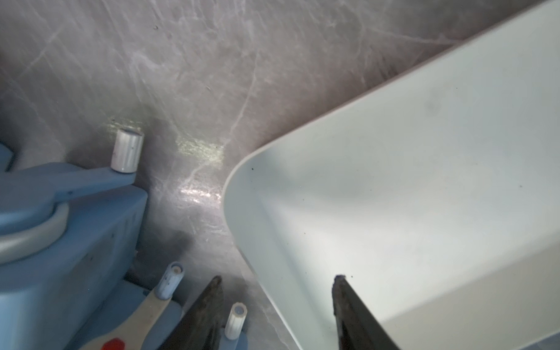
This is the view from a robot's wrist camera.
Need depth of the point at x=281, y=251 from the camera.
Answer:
14.8 cm
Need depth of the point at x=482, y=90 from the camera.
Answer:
12.6 cm
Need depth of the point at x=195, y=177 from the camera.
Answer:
13.1 cm
